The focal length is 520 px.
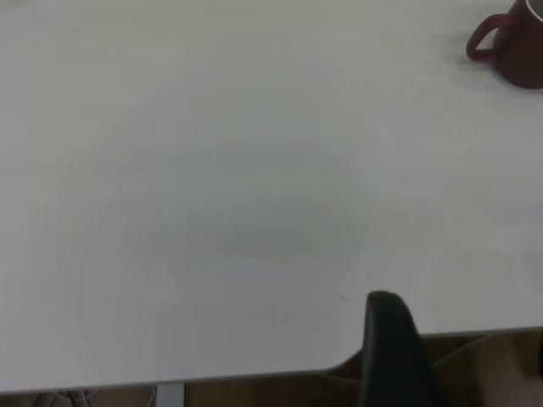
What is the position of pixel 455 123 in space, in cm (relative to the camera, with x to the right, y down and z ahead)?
(17.7, -8.6, 52.1)

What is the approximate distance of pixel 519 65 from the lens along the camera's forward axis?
0.53m

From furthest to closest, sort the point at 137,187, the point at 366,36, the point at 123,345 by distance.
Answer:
the point at 366,36 > the point at 137,187 > the point at 123,345

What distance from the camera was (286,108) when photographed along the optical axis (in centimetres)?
52.9

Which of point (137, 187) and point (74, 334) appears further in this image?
point (137, 187)

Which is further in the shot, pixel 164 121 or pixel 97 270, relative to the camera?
pixel 164 121

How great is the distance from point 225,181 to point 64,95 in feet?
0.64

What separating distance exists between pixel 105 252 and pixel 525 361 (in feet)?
3.04

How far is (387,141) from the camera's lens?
0.51 meters

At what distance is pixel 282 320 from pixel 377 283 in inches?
3.45

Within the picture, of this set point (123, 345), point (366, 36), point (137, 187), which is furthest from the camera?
point (366, 36)

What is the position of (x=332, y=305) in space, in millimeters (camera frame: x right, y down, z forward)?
(46, 82, 441)

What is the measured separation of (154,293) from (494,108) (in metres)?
0.38

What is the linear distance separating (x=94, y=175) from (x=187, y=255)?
12.4 cm

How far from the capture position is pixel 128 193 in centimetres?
48.7

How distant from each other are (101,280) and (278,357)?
6.54 inches

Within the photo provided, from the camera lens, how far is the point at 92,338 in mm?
429

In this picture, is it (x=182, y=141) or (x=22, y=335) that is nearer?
(x=22, y=335)

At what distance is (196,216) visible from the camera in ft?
1.56

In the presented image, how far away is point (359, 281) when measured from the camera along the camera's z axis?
1.477ft

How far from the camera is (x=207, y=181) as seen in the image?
493 mm

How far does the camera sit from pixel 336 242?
0.47 metres

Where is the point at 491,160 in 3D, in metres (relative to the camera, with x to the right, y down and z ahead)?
(0.205, -0.047, 0.502)
